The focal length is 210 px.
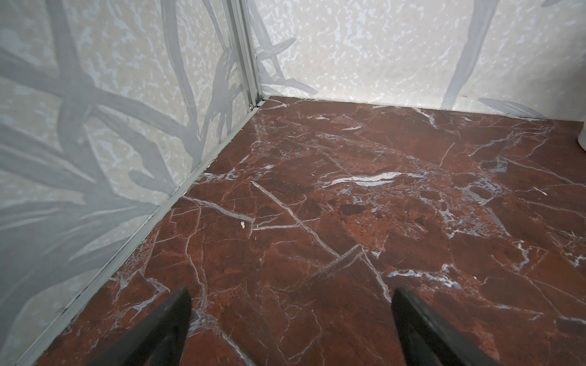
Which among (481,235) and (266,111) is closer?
(481,235)

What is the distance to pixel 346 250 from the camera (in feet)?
0.649

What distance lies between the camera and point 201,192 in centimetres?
26.6

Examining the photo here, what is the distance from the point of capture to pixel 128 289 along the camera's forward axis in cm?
19.0

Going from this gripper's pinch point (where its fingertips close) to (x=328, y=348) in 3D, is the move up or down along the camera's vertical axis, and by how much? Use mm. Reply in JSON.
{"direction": "down", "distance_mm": 62}

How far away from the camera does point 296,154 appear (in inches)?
11.88

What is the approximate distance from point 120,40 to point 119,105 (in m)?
0.068

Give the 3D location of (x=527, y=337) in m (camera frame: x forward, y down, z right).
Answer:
(0.144, 0.102, 0.165)

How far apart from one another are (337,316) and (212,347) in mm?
97

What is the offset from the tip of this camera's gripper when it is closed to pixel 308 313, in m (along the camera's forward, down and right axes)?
(0.071, 0.048, 0.014)

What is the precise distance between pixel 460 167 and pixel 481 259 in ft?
0.389

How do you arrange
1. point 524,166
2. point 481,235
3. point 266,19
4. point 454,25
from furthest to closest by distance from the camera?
point 266,19 → point 454,25 → point 524,166 → point 481,235

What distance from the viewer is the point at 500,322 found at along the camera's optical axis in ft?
0.493

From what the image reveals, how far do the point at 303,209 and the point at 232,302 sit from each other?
11.0 cm

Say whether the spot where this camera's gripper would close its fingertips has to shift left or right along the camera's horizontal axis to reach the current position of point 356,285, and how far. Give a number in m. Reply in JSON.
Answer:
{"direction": "right", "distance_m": 0.056}

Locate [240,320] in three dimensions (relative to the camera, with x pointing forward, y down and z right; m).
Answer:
(0.165, 0.104, -0.041)

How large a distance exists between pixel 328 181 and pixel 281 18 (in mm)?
310

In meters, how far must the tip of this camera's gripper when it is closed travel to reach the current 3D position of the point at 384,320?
0.107

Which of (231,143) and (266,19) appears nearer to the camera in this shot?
(231,143)

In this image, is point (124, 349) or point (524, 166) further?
point (524, 166)

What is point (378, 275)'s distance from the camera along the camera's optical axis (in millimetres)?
180

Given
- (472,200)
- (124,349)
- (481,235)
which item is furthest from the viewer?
(472,200)

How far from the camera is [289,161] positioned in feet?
0.958

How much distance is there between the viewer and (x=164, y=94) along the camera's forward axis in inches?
11.79

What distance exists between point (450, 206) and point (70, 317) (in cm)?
37.4

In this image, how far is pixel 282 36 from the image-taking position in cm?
39.6

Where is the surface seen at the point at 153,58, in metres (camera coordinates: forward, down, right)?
(0.277, -0.155, -0.186)
